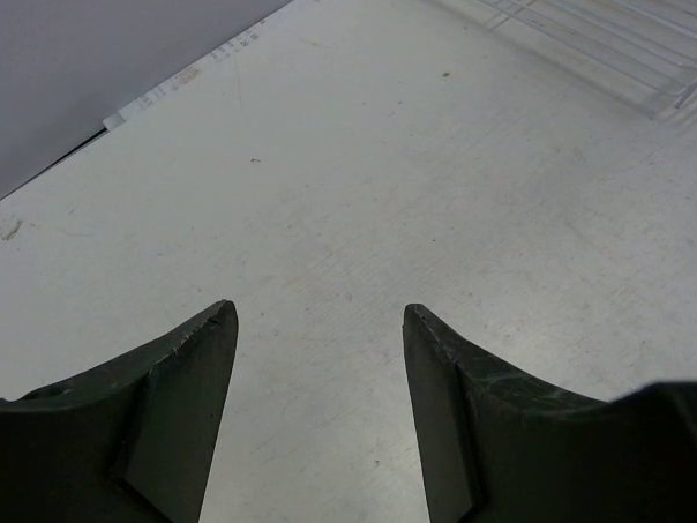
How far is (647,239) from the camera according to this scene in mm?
327

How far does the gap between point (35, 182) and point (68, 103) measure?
9.9 cm

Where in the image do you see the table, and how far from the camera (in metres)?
(354, 154), 0.418 metres

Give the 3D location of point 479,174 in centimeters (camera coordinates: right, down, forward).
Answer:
(10.9, -7.2, 38.1)

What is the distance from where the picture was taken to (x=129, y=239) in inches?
16.44

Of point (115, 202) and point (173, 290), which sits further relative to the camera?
point (115, 202)

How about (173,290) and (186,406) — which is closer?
(186,406)

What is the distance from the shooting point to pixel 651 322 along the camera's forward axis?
0.298 metres

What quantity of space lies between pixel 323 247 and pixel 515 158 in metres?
0.177

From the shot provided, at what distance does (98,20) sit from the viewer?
0.467 meters

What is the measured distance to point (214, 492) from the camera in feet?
0.964

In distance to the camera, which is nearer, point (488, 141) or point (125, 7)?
point (488, 141)

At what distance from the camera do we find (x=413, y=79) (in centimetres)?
45.4

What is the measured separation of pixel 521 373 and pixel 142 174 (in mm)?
459

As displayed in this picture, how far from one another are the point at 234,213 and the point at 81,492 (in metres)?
0.362

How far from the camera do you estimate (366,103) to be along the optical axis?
44.9cm

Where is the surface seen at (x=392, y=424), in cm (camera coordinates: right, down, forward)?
(2.9, 10.6, 29.6)

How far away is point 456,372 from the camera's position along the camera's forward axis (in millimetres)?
87
